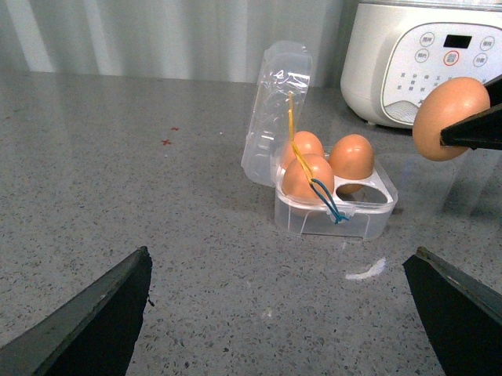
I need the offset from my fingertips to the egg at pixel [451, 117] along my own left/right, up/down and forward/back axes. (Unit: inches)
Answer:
Right by 5 in, then up by 0 in, then forward by 5 in
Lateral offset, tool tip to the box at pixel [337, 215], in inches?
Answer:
Right by 2 in
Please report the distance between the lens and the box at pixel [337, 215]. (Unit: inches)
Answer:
Approx. 9 in
